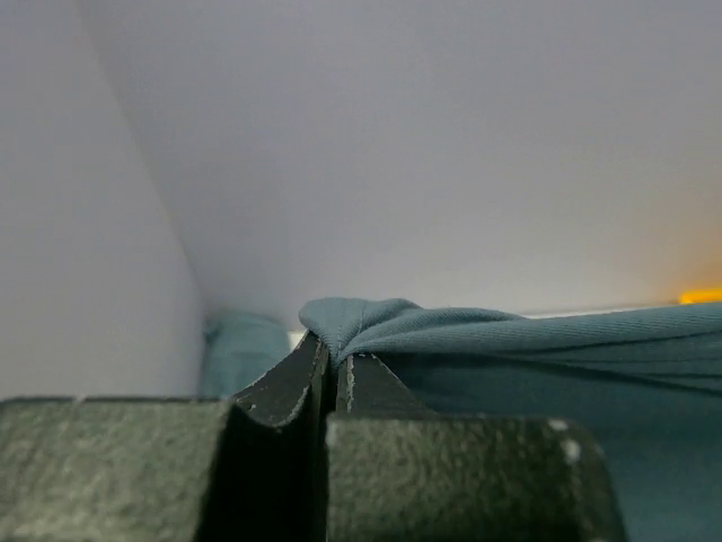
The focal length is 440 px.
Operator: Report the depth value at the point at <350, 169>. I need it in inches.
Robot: 22.2
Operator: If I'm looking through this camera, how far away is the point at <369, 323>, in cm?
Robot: 13.0
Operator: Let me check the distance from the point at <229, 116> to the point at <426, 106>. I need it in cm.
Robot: 22.8
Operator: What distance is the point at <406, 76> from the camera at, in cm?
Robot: 48.1
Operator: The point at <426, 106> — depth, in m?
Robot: 0.506
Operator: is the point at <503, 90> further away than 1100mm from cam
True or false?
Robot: False.
